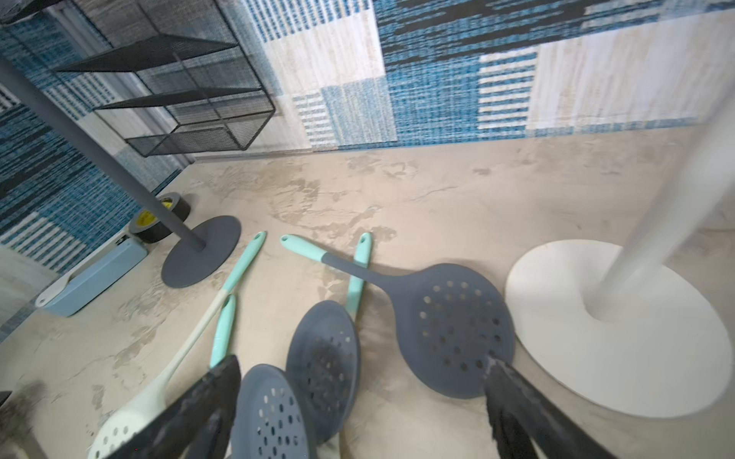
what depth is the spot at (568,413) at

around 18.9 centimeters

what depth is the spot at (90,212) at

around 59.2 centimeters

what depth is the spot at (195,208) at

around 54.0 centimeters

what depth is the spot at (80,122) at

around 56.9 centimeters

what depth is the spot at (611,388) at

around 18.8 centimeters

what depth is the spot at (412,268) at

around 30.3 centimeters

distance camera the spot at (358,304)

around 27.9 centimeters

